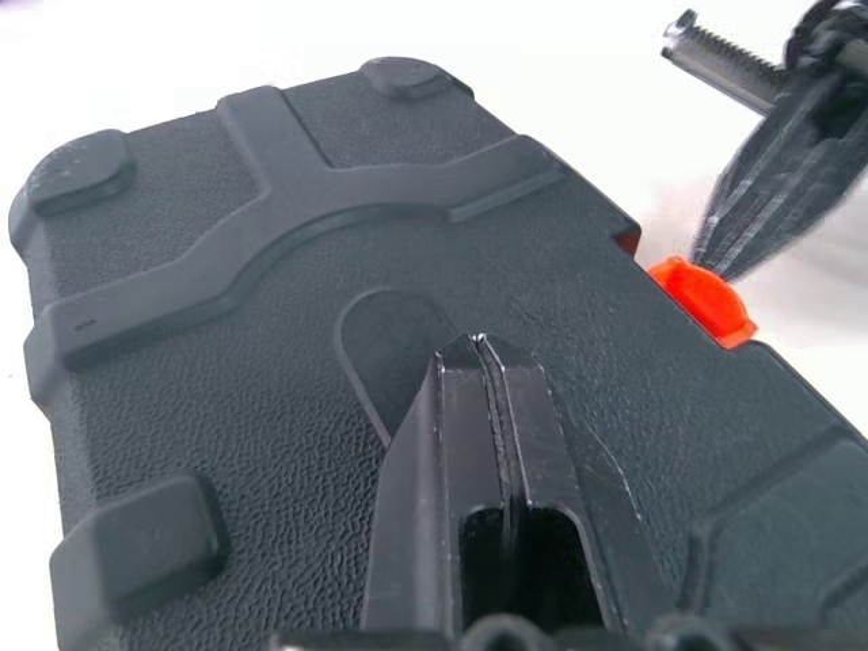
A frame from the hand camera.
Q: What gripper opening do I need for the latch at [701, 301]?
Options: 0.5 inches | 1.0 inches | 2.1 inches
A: 0.5 inches
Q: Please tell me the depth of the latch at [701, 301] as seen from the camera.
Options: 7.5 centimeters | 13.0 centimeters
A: 13.0 centimeters
